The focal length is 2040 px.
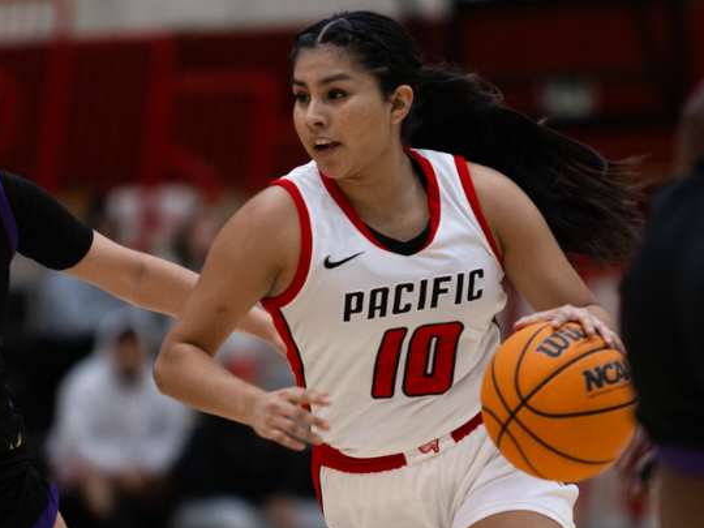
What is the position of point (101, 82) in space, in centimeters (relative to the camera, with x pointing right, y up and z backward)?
(-206, 148, -1678)

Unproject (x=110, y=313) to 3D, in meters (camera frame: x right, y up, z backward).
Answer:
(-1.86, -0.38, -15.78)

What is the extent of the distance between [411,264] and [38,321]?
9666 millimetres

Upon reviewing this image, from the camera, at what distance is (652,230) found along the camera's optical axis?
4003 mm

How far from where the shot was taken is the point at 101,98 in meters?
16.8

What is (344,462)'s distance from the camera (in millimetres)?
6735

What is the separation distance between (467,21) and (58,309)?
3951 millimetres

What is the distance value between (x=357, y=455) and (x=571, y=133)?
338 inches

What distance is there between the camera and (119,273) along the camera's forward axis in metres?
6.92

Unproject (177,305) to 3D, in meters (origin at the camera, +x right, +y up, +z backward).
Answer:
(-0.60, -0.14, -7.01)

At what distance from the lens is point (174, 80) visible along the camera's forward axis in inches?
712

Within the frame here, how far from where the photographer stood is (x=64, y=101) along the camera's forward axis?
1671cm

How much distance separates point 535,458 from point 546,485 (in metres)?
0.68

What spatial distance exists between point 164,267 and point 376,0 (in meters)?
13.0

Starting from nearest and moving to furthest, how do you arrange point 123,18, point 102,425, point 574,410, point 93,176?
point 574,410
point 102,425
point 93,176
point 123,18

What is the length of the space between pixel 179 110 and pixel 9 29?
1872mm

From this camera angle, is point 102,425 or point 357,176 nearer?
point 357,176

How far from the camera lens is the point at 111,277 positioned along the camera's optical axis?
6916mm

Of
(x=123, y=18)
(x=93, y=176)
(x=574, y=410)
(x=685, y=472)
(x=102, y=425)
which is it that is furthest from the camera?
(x=123, y=18)

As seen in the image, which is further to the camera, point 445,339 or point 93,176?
point 93,176

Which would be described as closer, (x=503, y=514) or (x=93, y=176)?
(x=503, y=514)

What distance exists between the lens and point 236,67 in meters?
18.8

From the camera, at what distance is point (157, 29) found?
20268 millimetres
